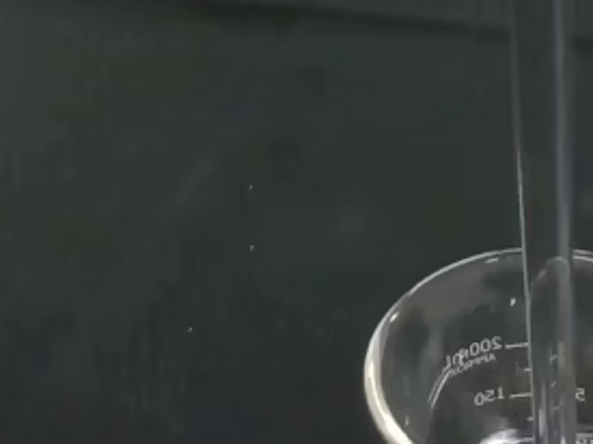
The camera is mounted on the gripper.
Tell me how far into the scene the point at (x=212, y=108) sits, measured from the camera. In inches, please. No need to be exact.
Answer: 20 in.
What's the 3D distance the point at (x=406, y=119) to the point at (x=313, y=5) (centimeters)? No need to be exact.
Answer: 9 cm.
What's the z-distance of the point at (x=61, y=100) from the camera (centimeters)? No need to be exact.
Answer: 52 cm.
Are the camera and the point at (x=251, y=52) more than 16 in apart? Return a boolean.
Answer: True
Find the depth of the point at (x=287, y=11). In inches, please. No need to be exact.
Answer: 22 in.
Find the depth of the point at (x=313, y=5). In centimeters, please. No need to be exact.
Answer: 55 cm.
